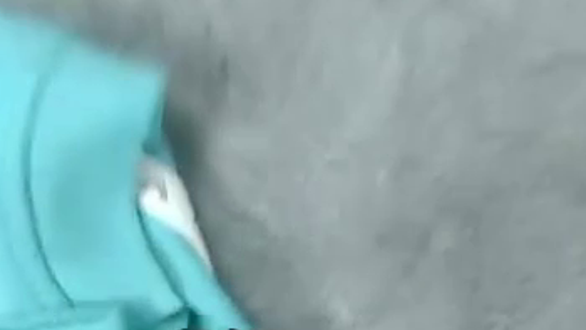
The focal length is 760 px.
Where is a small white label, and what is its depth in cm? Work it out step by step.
Position in the image: (164, 201)
Edge pixels: (142, 162), (196, 251)
Apparent span = √((196 − 142)² + (251 − 162)²) = 104 px
Real span ≈ 2.1 cm
Distance = focal length × real span ÷ apparent span = 760 × 2.1 ÷ 104 = 15.3 cm
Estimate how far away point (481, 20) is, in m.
0.153
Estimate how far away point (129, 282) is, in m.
0.157
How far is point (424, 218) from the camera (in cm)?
16.6
